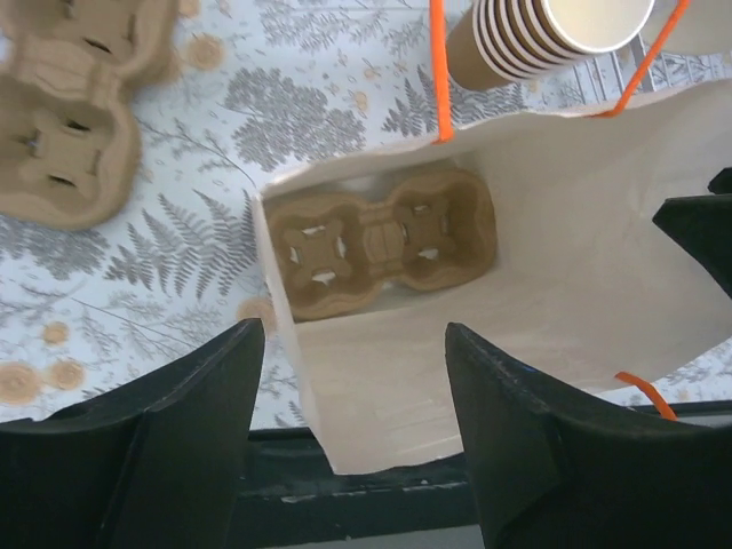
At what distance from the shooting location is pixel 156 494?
0.238 feet

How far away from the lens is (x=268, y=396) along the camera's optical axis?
0.441 m

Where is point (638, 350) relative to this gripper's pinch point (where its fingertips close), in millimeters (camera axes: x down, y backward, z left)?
(22, -99, -159)

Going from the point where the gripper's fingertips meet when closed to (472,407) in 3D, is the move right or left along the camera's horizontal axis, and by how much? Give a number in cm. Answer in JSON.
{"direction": "right", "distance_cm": 3.1}

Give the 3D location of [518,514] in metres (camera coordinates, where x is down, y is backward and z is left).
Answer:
(0.044, -0.083, -0.030)

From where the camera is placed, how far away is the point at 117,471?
61 millimetres

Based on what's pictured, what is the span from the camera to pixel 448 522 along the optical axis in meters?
0.511

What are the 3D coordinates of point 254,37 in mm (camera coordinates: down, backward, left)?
(-212, -391, 90)

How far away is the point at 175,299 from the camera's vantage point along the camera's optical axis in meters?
0.408

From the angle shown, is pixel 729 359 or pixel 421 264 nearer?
pixel 421 264

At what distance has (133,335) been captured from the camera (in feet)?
1.326

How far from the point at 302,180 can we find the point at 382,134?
3.74 inches

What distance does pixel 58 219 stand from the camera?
31.7cm

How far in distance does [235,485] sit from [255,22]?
1.291 ft

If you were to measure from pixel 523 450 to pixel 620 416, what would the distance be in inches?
0.69

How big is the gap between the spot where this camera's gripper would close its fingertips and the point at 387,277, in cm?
26.3

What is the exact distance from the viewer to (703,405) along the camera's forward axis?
22.60 inches

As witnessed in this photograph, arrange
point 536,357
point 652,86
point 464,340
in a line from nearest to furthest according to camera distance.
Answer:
point 464,340 → point 536,357 → point 652,86

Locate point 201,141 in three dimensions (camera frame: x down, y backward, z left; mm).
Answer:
(-121, -394, 137)

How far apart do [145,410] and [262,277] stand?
354 mm

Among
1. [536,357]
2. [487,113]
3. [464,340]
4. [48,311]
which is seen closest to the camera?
[464,340]

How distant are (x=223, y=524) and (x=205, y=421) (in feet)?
0.109

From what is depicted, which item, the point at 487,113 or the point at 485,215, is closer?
the point at 485,215

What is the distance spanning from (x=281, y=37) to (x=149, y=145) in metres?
0.151

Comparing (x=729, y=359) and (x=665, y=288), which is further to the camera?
(x=729, y=359)

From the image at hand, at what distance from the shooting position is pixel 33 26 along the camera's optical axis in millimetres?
311

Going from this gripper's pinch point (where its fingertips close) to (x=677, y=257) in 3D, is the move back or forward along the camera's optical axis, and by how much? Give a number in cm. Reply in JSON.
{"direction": "forward", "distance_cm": 8.3}
